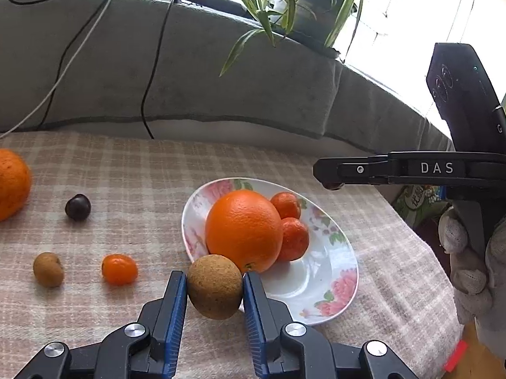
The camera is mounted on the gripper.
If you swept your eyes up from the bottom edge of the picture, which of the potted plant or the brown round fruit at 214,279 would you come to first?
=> the brown round fruit
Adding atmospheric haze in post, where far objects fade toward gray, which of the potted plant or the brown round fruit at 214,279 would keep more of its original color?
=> the brown round fruit
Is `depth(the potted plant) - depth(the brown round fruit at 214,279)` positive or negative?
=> positive
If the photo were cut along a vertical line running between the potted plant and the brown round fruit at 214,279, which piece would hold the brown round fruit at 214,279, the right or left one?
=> left
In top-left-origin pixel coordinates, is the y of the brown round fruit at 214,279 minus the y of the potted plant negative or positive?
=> positive
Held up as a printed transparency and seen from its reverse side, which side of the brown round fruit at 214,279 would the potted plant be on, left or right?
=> left
